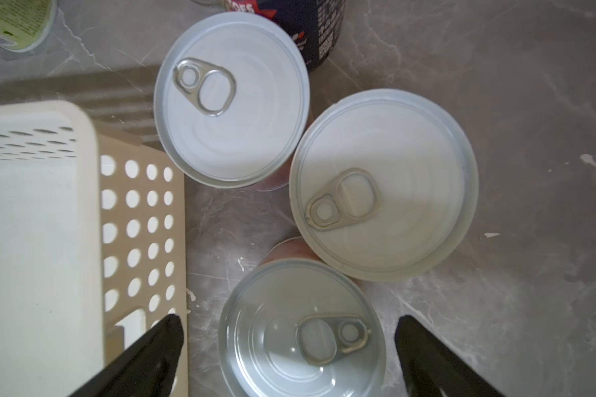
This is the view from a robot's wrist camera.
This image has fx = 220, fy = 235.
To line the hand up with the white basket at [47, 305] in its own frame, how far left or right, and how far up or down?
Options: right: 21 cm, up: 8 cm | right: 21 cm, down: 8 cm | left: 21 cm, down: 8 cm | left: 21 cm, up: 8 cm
left: 21 cm, down: 8 cm

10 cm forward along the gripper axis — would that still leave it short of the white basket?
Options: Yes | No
No

